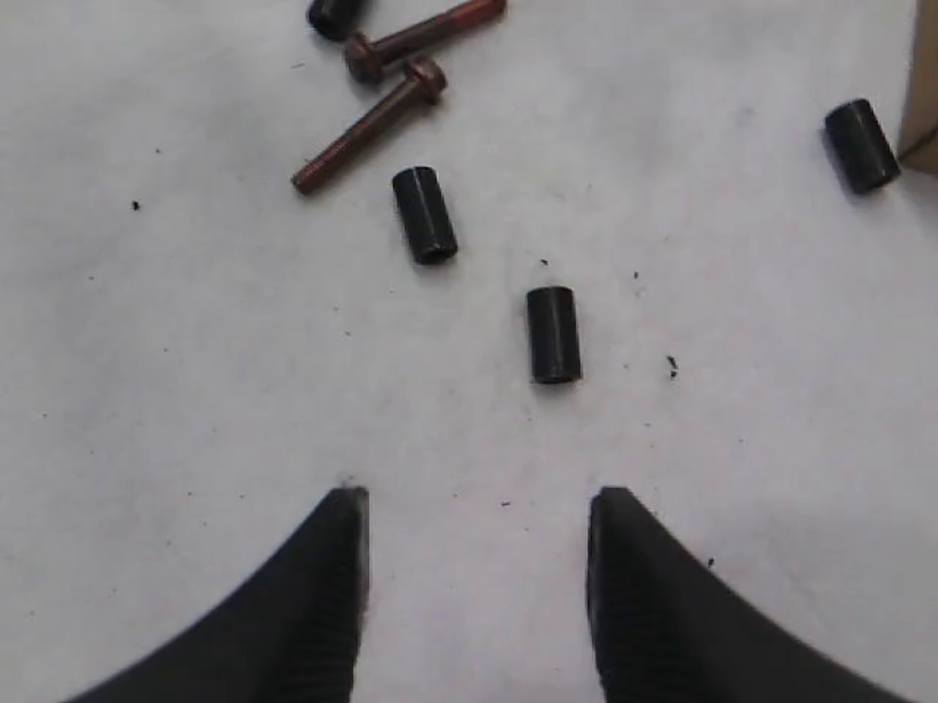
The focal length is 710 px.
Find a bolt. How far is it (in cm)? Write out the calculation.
Position in the image: (425, 84)
Endpoints: (313, 191), (437, 65)
Apparent size = sqrt((437 - 313)**2 + (191 - 65)**2) = 177 px
Real size ~ 6.8 cm
Distance = focal length * real size / apparent size = 710 * 6.8 / 177 = 27.3 cm
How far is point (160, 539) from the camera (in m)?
0.25
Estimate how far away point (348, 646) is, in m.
0.09
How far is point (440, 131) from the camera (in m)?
0.28
